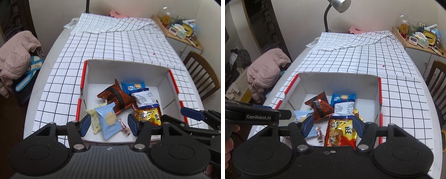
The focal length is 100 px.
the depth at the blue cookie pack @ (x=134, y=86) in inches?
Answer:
It's about 12.9 inches away.
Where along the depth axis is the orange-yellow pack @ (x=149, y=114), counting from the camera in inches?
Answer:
Depth: 10.0 inches.
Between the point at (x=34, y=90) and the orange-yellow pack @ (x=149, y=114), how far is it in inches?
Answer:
roughly 16.1 inches
